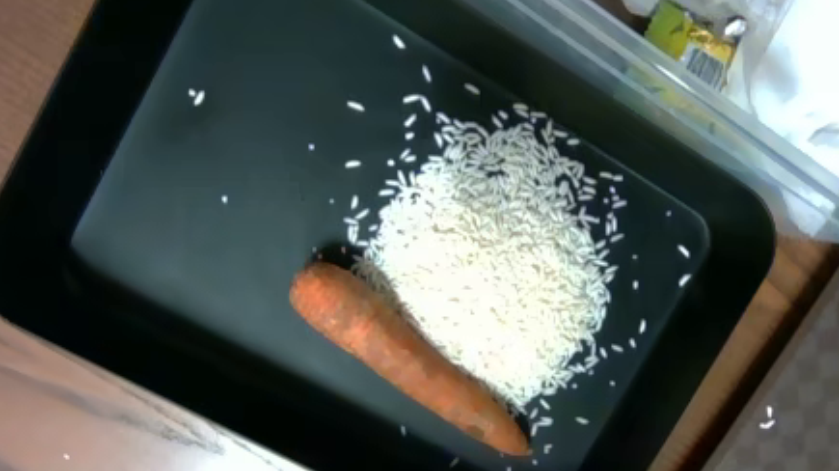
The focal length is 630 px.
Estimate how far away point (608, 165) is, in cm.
28.4
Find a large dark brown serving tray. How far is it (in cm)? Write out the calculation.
Location: (135, 269)
Edges: (62, 72), (695, 389)
Size in pixels = √((695 - 62)² + (389 - 72)²) = 708 px
Actual size ≈ 27.2 cm
Distance from the camera = focal length × actual size / size in pixels = 630 × 27.2 / 708 = 24.2 cm
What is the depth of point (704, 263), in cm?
29.6
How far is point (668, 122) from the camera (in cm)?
23.8
